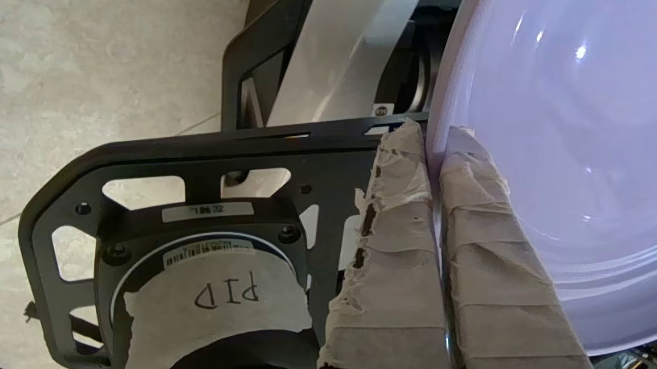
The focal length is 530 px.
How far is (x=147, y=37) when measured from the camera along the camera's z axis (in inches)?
29.81

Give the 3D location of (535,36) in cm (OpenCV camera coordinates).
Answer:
(5.8, -4.1, 14.0)

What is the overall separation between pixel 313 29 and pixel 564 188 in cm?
40.9

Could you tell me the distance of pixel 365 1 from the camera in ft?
1.713

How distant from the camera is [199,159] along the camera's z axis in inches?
11.48

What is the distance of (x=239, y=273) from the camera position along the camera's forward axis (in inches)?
11.28

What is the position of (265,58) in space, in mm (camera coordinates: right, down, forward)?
(-64, -133, 560)

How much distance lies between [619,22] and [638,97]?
29 mm

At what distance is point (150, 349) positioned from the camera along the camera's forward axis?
259 mm

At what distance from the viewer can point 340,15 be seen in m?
0.528

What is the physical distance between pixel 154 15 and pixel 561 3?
0.697m

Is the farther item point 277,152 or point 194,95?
point 194,95

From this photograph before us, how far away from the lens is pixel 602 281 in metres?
0.185

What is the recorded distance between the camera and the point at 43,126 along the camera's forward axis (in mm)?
802

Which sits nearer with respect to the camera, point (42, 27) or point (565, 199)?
point (565, 199)

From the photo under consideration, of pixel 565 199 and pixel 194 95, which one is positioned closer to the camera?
pixel 565 199

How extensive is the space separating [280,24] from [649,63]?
0.429 metres

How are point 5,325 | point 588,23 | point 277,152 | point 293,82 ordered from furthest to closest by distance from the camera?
point 5,325 > point 293,82 > point 277,152 > point 588,23

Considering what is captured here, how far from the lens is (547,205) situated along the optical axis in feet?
0.553

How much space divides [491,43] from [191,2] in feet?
2.240

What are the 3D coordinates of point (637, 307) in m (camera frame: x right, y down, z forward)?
(0.114, 0.046, 0.183)

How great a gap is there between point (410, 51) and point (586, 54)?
445 millimetres

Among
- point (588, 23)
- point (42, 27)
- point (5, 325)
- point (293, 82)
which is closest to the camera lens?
point (588, 23)
